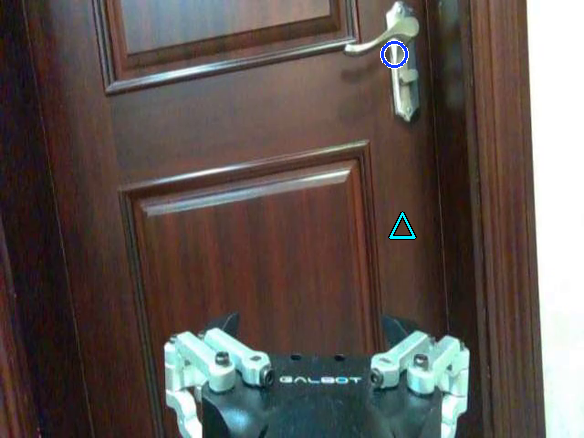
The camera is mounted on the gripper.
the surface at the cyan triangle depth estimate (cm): 53.2
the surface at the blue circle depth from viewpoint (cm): 50.1
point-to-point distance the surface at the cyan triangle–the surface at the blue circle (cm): 22.0
